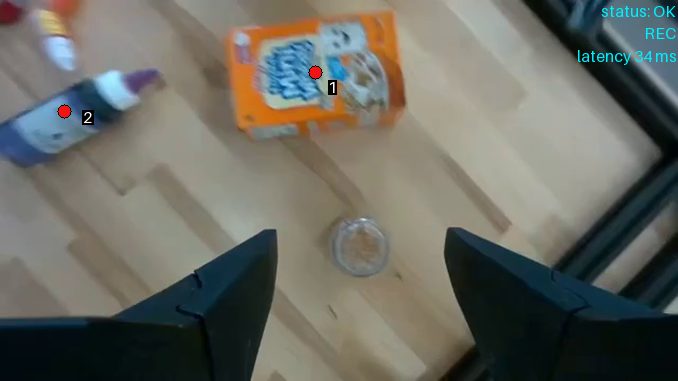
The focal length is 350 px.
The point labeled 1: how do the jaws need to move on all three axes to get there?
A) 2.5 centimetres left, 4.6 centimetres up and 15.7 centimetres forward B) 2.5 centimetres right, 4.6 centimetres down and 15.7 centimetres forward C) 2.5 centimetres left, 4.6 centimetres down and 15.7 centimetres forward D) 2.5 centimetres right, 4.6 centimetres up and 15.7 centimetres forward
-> A
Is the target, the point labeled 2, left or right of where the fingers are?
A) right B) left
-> B
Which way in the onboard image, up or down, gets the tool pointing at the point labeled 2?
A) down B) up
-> B
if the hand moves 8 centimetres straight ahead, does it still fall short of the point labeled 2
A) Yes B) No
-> A
